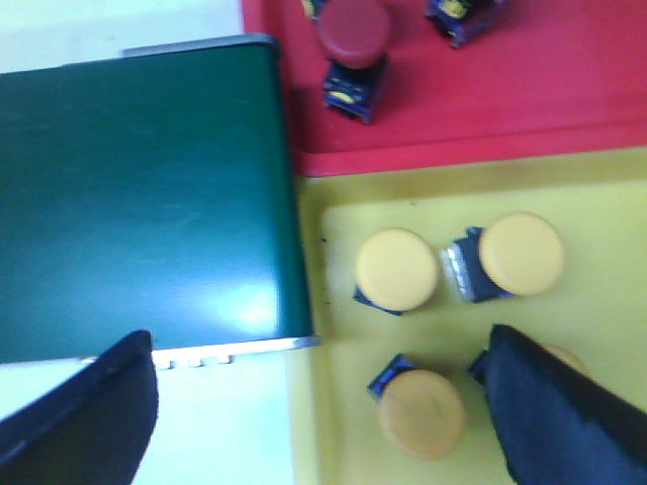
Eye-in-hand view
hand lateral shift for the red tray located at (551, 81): 0.14 metres right
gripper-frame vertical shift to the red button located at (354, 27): 0.08 metres up
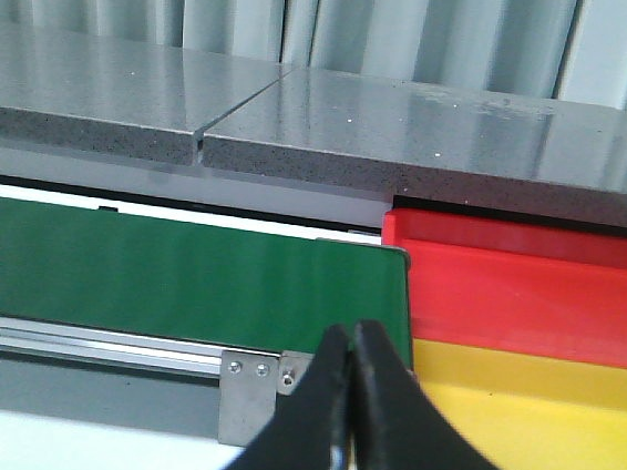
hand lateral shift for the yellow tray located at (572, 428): 0.15 metres right
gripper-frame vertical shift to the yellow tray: 0.20 metres down
